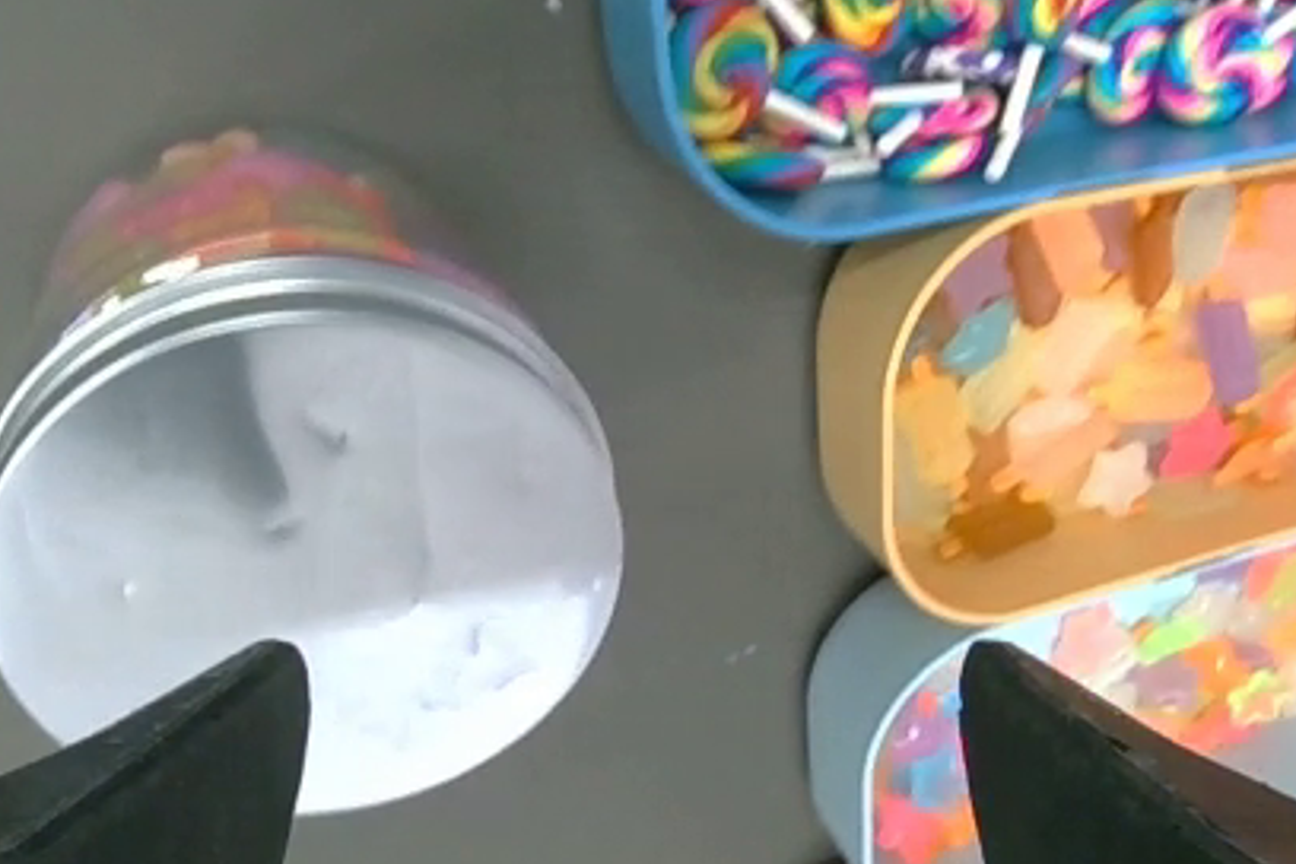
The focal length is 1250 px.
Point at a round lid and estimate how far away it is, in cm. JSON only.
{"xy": [357, 487], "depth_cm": 15.9}
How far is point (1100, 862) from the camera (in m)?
0.104
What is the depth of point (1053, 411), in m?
0.312
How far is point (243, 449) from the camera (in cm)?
15.2
